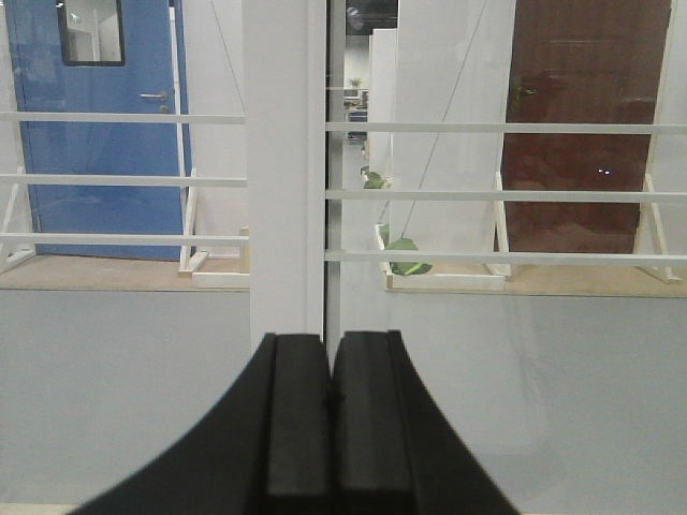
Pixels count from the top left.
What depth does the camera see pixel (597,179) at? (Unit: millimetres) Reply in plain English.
From the lens, pixel (597,179) is about 523 mm away.

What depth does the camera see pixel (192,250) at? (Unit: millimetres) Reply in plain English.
From the lens, pixel (192,250) is about 595 mm away.

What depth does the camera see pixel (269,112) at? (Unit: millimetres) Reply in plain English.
From the lens, pixel (269,112) is about 497 mm away.

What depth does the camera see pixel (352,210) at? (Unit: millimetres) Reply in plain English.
From the lens, pixel (352,210) is about 582 mm away.

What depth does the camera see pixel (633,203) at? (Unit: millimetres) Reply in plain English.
From the lens, pixel (633,203) is about 529 mm away.

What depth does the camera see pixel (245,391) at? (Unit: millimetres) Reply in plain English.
From the lens, pixel (245,391) is about 90 mm away.

